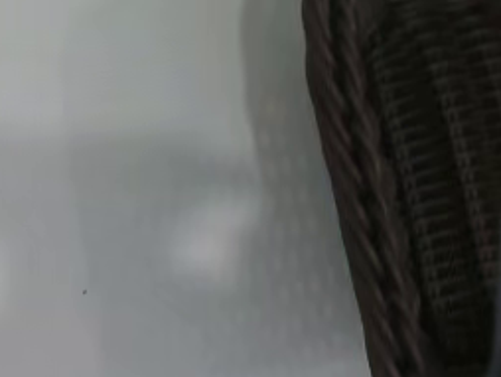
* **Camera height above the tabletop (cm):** 44.7
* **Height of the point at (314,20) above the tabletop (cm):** 9.7
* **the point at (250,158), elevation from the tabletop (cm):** 0.0
